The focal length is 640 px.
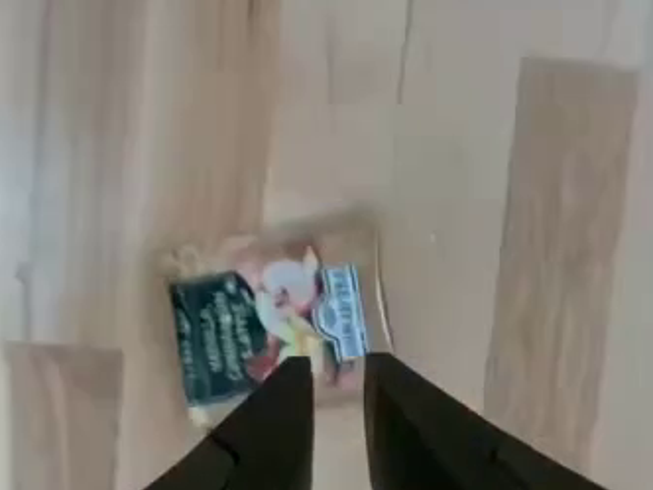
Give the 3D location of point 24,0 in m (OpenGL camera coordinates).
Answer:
(-0.098, 0.079, -0.203)

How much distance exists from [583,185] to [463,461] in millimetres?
196

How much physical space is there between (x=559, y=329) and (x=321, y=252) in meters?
0.10

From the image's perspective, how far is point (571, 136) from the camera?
0.24m

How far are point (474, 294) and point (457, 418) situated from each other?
160 mm

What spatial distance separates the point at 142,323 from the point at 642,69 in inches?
7.98

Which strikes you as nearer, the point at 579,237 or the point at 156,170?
the point at 156,170

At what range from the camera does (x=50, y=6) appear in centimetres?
20.5

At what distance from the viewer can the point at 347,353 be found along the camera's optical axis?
223 mm

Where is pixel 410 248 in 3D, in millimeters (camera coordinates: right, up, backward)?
(29, -2, -230)

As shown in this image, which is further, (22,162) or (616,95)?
(616,95)

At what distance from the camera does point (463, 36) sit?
231mm

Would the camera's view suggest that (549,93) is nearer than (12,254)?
No

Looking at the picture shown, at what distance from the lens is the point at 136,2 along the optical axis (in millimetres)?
210

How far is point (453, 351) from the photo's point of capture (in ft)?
0.77

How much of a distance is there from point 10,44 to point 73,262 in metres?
0.07

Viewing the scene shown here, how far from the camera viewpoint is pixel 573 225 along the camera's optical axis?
24.2cm

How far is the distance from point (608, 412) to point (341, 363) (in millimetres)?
108

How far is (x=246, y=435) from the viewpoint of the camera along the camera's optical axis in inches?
2.90

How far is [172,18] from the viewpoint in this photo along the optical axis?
21.2cm

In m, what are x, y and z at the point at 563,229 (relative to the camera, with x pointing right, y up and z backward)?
(0.087, 0.005, -0.241)
